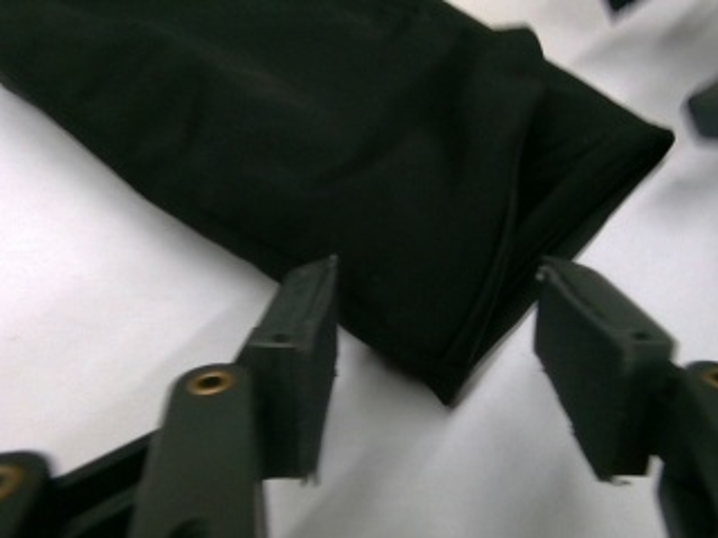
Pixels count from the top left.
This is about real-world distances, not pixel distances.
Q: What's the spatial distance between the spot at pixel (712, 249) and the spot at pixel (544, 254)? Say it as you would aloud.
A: Two inches
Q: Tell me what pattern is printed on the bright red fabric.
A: The fabric is plain black, not red.
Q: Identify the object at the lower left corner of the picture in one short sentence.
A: It is a dark gripper finger with brass-coloured fittings.
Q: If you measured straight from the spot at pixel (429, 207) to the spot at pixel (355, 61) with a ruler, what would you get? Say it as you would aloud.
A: Three inches
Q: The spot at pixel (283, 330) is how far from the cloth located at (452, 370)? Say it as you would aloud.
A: Two inches
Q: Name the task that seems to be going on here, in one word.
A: Folding
